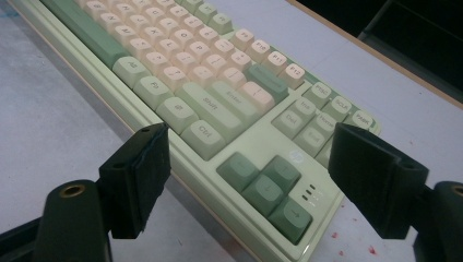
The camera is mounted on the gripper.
To fit around the Ctrl key at (200, 135), the fingers should spread 23 mm.
